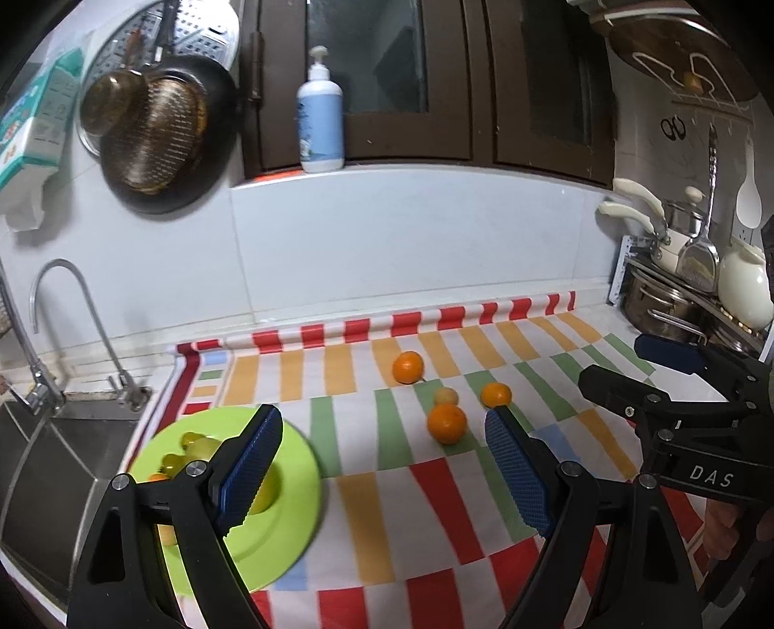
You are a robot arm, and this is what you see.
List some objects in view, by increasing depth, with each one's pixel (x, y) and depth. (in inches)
1. green plate: [268, 543]; 7.1 in
2. green grape: [171, 463]; 8.6 in
3. orange fruit: [447, 423]; 10.6 in
4. orange fruit: [493, 395]; 12.2 in
5. orange fruit: [408, 368]; 13.8 in

